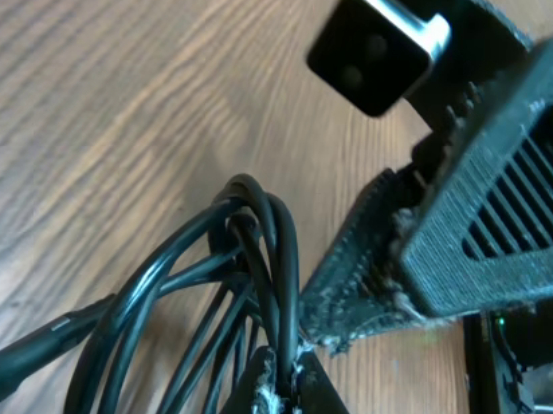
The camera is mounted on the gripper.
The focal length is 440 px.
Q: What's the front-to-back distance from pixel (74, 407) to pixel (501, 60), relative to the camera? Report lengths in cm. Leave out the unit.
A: 4.4
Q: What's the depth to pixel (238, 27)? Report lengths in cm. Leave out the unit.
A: 37.0
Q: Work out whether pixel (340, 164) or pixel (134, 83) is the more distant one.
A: pixel (340, 164)
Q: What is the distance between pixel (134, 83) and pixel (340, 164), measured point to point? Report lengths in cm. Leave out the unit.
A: 19.5
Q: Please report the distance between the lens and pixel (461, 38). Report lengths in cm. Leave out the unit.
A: 15.1
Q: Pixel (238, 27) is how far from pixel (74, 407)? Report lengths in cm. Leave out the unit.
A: 33.1
